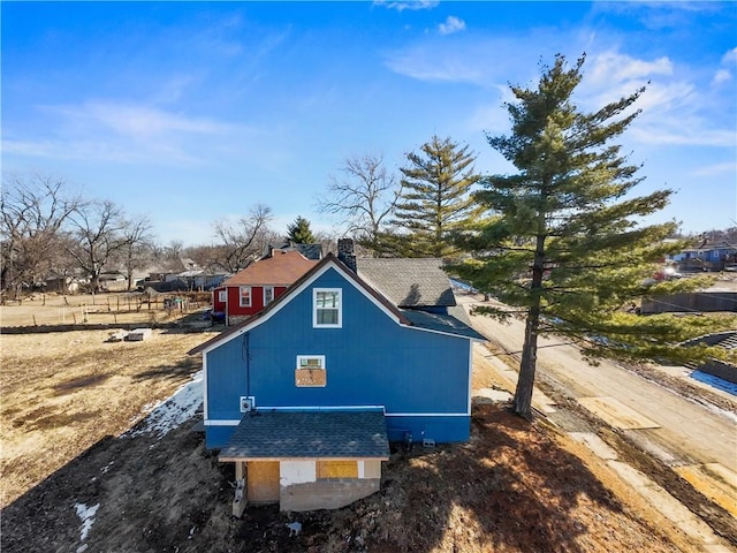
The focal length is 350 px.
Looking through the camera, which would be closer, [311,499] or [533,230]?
[311,499]

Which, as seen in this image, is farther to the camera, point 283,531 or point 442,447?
point 442,447

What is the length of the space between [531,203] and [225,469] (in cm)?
1235

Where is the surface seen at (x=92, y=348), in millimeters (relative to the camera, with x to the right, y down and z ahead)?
(-18138, 4733, 23109)

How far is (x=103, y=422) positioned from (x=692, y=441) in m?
22.2

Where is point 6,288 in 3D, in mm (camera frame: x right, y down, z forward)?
(-46509, 1553, 45125)

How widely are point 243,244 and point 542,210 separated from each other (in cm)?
4995

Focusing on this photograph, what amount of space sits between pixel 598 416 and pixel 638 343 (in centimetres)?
511

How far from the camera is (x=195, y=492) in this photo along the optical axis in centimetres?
984

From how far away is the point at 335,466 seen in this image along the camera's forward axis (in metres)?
9.16

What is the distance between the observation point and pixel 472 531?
8117mm

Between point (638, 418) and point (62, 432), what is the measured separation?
22450mm

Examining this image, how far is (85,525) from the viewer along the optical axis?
9312 mm

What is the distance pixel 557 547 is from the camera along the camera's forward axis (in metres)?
7.69

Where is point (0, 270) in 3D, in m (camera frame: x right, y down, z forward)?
(-47.05, -0.81, 44.94)

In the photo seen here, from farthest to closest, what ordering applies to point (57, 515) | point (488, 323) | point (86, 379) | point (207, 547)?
point (488, 323) → point (86, 379) → point (57, 515) → point (207, 547)

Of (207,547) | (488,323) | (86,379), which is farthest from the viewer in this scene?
(488,323)

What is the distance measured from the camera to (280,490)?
922cm

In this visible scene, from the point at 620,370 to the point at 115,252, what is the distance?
254 ft

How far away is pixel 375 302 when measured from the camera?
1088 centimetres

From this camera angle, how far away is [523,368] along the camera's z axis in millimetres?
13016

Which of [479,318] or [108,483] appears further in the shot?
[479,318]

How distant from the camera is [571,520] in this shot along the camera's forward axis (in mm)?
8422
